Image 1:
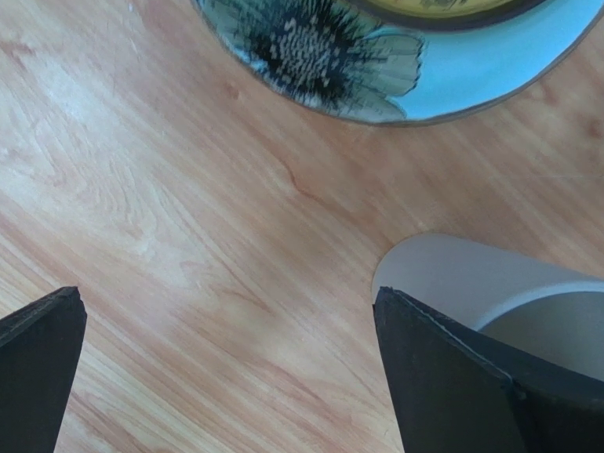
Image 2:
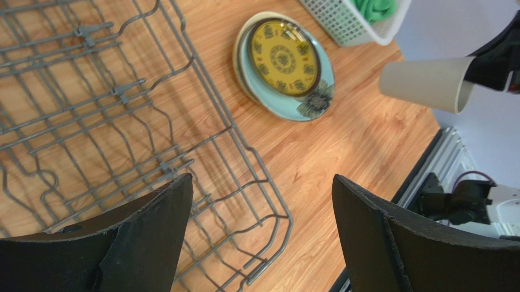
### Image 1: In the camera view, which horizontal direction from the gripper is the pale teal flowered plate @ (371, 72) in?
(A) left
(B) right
B

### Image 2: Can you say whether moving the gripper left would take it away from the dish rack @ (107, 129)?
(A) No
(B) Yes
A

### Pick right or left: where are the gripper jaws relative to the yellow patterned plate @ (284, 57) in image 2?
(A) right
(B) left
B

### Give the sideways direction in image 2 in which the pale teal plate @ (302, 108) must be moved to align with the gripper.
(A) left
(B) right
A

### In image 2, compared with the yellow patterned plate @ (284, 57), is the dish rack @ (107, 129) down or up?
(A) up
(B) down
B

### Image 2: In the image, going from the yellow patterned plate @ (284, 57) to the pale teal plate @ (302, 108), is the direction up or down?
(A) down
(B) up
A

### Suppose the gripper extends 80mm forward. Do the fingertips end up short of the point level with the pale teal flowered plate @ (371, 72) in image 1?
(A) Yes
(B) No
A

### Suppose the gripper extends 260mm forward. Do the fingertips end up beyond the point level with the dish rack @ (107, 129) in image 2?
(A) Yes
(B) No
A

